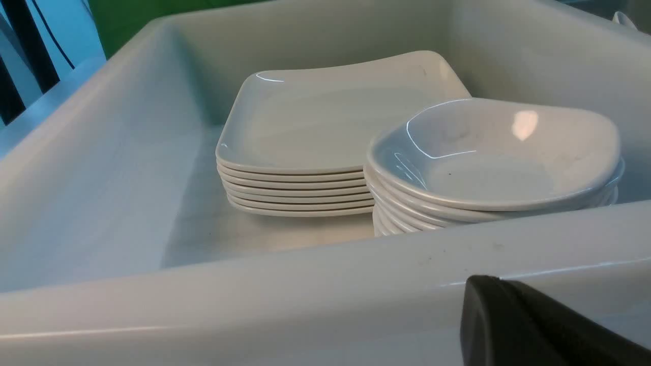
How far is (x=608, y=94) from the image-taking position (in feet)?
1.021

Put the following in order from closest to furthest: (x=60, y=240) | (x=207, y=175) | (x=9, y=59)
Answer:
(x=60, y=240)
(x=207, y=175)
(x=9, y=59)

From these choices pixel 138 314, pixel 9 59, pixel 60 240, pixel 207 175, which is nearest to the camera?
pixel 138 314

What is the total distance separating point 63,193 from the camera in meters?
0.279

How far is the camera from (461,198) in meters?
0.212

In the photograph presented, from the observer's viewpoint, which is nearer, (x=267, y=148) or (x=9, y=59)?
(x=267, y=148)

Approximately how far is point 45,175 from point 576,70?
0.366 m

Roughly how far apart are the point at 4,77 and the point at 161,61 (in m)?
0.558

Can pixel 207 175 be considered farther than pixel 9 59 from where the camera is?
No

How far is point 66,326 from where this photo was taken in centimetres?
13.5

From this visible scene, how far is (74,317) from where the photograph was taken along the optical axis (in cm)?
13.8

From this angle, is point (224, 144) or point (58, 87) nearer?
point (224, 144)

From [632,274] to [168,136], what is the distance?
0.422 meters

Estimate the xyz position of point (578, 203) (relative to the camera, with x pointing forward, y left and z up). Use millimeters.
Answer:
(207, -112, -6)

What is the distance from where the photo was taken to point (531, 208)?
20.3cm

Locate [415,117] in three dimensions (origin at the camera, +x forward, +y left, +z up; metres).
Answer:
(0.289, -0.055, 0.045)

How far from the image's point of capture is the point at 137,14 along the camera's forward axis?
0.542 meters

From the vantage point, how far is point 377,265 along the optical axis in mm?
142

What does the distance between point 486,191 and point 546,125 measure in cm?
7.2

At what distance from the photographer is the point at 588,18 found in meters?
0.349

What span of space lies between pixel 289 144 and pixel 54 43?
2.604 ft

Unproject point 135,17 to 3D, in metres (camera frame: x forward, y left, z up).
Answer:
(0.541, 0.226, 0.201)

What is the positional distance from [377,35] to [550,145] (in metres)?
0.360
